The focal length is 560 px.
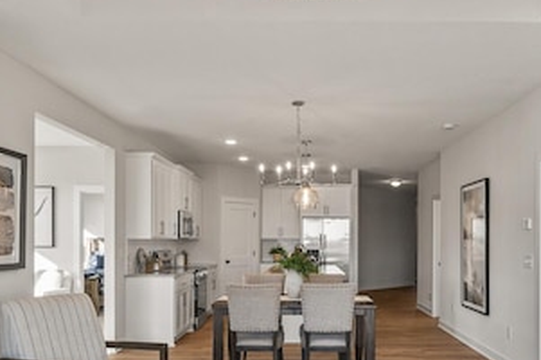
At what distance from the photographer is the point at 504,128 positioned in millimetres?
5671

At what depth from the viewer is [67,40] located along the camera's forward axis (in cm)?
396

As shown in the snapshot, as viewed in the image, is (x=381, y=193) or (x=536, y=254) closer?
(x=536, y=254)

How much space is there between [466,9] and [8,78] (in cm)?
318

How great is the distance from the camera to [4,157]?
13.5 ft

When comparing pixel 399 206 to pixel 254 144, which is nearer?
pixel 254 144

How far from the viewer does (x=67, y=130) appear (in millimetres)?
5217

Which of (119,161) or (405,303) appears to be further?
(405,303)

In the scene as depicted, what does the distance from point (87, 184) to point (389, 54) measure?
569 centimetres

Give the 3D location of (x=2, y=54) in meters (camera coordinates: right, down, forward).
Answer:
(-1.87, -0.85, 4.21)

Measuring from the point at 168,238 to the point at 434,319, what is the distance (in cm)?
445

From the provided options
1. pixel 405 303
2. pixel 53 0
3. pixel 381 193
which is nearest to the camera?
pixel 53 0

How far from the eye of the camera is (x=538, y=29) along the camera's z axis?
355 centimetres

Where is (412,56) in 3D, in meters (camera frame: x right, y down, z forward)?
(1.03, -0.87, 4.12)

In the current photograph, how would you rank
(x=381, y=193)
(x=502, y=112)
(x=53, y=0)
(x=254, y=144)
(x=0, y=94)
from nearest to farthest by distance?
(x=53, y=0) → (x=0, y=94) → (x=502, y=112) → (x=254, y=144) → (x=381, y=193)

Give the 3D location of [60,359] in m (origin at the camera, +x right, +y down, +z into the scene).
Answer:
(-1.29, 1.12, 3.46)

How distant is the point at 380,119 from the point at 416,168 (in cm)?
426

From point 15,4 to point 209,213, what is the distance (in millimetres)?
6677

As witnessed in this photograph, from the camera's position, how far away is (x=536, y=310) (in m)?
4.58

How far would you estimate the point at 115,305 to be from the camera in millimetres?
6288

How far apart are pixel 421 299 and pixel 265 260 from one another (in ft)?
9.84

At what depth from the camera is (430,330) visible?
7.71 meters

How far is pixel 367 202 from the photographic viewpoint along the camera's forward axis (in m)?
13.3
